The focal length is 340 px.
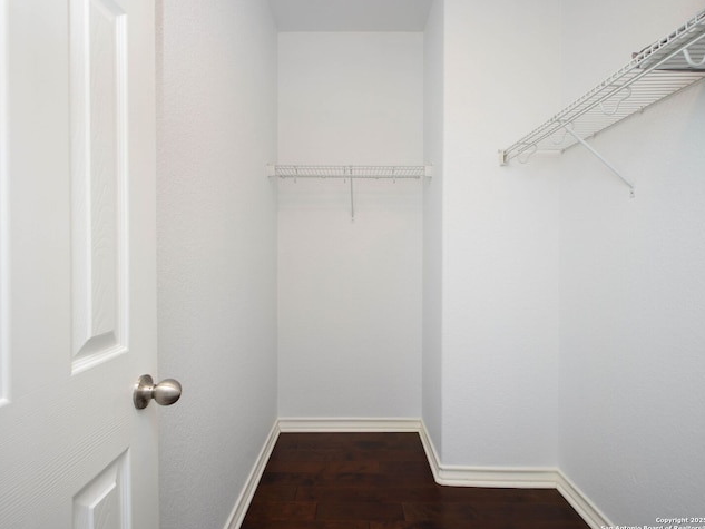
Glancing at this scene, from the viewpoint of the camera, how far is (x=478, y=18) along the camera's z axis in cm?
179

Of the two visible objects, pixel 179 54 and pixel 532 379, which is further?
pixel 532 379

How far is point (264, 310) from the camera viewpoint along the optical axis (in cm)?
203

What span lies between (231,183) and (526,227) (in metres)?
1.49

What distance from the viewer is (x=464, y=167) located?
1.82 metres

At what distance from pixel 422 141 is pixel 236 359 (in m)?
1.85

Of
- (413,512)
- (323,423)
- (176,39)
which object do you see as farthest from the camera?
(323,423)

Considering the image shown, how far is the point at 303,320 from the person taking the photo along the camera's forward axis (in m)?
2.40

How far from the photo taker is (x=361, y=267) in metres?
2.40

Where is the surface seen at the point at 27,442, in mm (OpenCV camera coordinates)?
(-409, 224, 426)

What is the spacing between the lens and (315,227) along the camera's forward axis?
2394 mm

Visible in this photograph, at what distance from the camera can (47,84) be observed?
1.49 feet

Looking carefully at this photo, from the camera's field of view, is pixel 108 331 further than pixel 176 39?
No

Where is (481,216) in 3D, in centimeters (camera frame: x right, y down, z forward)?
(69, -26, 182)

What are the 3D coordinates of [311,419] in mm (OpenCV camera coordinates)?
(-290, 1086, 2386)

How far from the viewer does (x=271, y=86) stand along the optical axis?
2.19 meters

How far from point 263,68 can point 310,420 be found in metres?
2.28

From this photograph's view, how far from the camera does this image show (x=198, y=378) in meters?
1.17

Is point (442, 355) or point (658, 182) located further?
point (442, 355)

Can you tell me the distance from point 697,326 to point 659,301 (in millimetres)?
143

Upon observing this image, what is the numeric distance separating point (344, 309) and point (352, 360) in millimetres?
367

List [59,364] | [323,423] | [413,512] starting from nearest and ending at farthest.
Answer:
1. [59,364]
2. [413,512]
3. [323,423]

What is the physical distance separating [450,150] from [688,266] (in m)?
1.10
